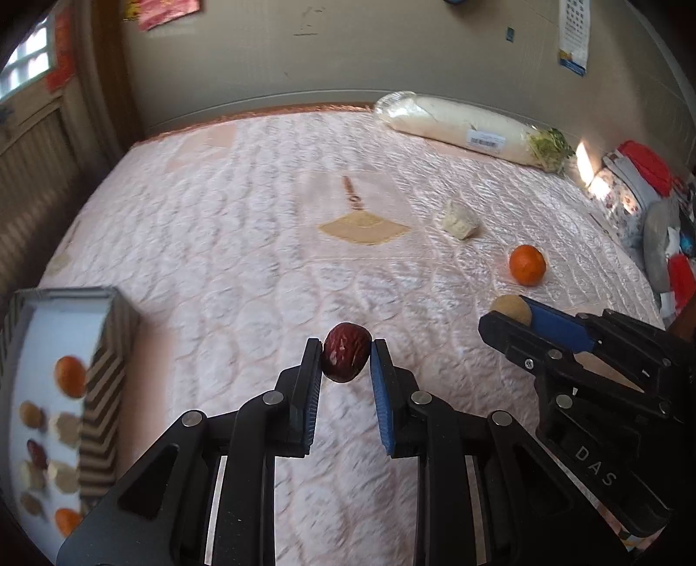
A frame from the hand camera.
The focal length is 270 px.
Input: What is the true 3D distance from the point at (x=314, y=224) to the dark red date @ (x=346, y=357)? Reply in plain English.
Output: Straight line: 14.3 cm.
Input: How far is the point at (x=209, y=405) from me, looking through this camera? Reply in plain English.
Output: The depth is 13.3 cm.
Input: Depth-wise, which is further back, the point at (x=314, y=224) or the dark red date @ (x=346, y=357)? Reply in plain English.
Output: That's the point at (x=314, y=224).
Input: closer one? the point at (x=561, y=209) / the point at (x=496, y=378)
Reply in plain English.
Output: Going with the point at (x=496, y=378).
Input: In terms of distance from the camera, by what margin does the point at (x=432, y=122) exceed the point at (x=503, y=327)? Reply in plain English.
Output: Just about 19.5 cm.
Input: Could you check if the point at (x=551, y=326) is closer to the camera than 8 cm?
Output: No
